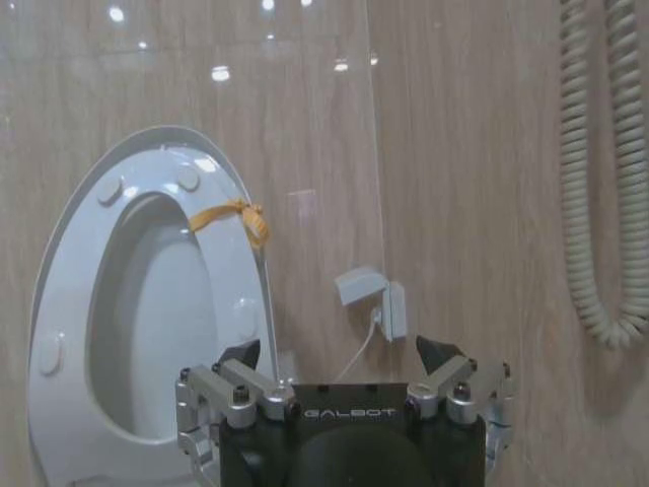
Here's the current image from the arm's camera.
I want to know how far the point at [569, 296] is from the camera. I need it in centimeters. Answer in a sentence. Answer: Its depth is about 32.4 cm.
dist the point at [277, 281] to the point at [24, 330] (centimeters)? Answer in a sentence. Answer: I'd say 60.0 cm.
How far off is the point at [411, 156] from whoever took this picture (centimeters)? Answer in a sentence. Answer: That's 71.0 cm.
Could you estimate how far the point at [277, 281] is from the camera (centimeters)? Tell me briefly. Answer: 84.0 cm or so.
quick q: the point at [562, 358] farther from cam than the point at [24, 330]? Answer: no
